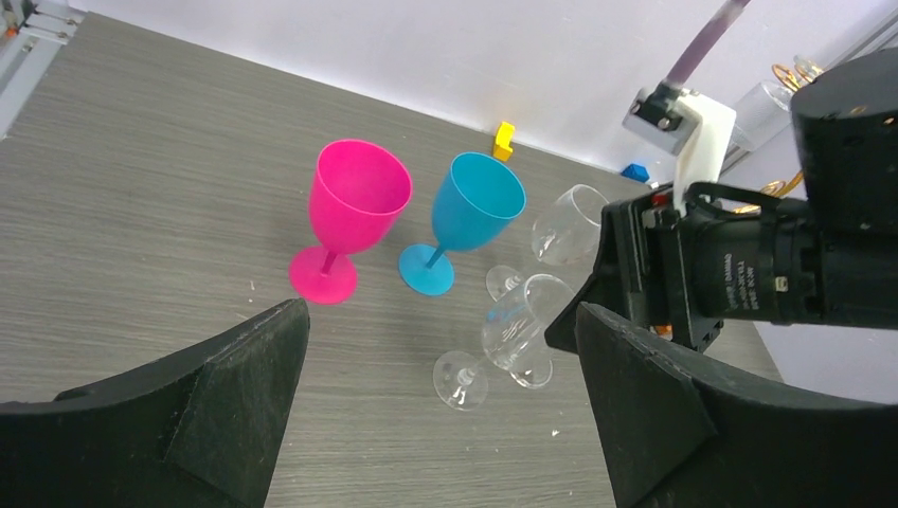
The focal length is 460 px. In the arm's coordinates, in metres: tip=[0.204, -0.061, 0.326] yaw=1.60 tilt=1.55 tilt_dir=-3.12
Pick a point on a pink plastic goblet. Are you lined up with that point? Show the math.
Pink plastic goblet: pixel (360, 196)
Going straight down, the gripper lands at: (283, 497)
Error right in the picture ≈ 0.002 m
Error up in the picture ≈ 0.250 m
Picture right, in the arm's axes = (cos(yaw), sin(yaw)) = (cos(1.60), sin(1.60)) = (-0.029, 1.000)
Picture up, in the arm's axes = (-sin(yaw), cos(yaw)) = (-1.000, -0.029)
Move = error right * picture right + error up * picture up = 0.002 * (-0.029, 1.000) + 0.250 * (-1.000, -0.029) = (-0.250, -0.005) m
Goal = tip + move = (0.204, -0.061) + (-0.250, -0.005) = (-0.046, -0.066) m
Length of the move = sqrt((-0.250)^2 + (-0.005)^2) = 0.250 m
Lined up (within 0.02 m)? 0.250 >= 0.02, so no
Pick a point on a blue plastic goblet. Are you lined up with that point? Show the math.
Blue plastic goblet: pixel (481, 180)
Going straight down, the gripper lands at: (283, 497)
Error right in the picture ≈ 0.121 m
Error up in the picture ≈ 0.293 m
Picture right, in the arm's axes = (cos(yaw), sin(yaw)) = (cos(1.60), sin(1.60)) = (-0.029, 1.000)
Picture up, in the arm's axes = (-sin(yaw), cos(yaw)) = (-1.000, -0.029)
Move = error right * picture right + error up * picture up = 0.121 * (-0.029, 1.000) + 0.293 * (-1.000, -0.029) = (-0.297, 0.113) m
Goal = tip + move = (0.204, -0.061) + (-0.297, 0.113) = (-0.093, 0.052) m
Length of the move = sqrt((-0.297)^2 + 0.113^2) = 0.318 m
Lined up (within 0.02 m)? 0.318 >= 0.02, so no
